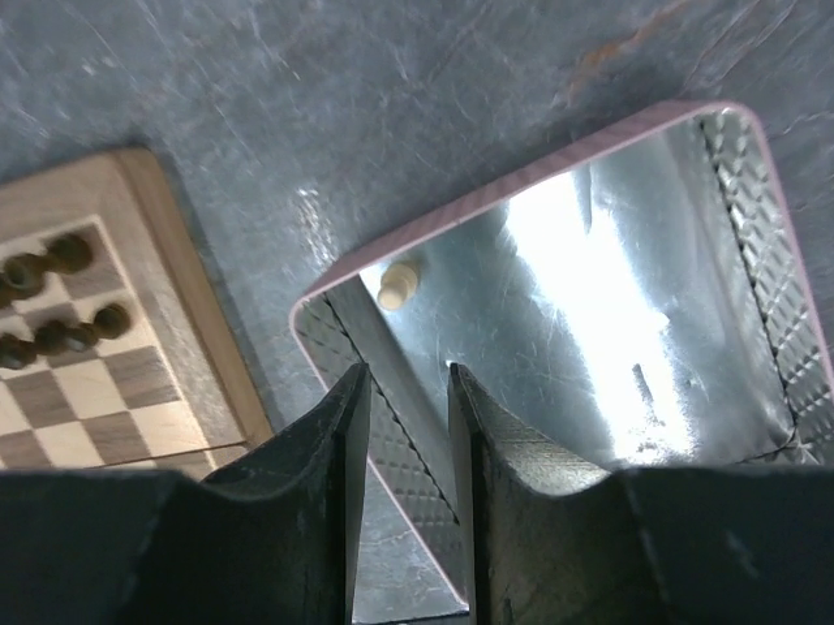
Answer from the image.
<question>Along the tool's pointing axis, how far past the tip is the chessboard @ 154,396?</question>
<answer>roughly 1.8 in</answer>
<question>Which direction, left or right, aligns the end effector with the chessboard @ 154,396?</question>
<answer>left</answer>
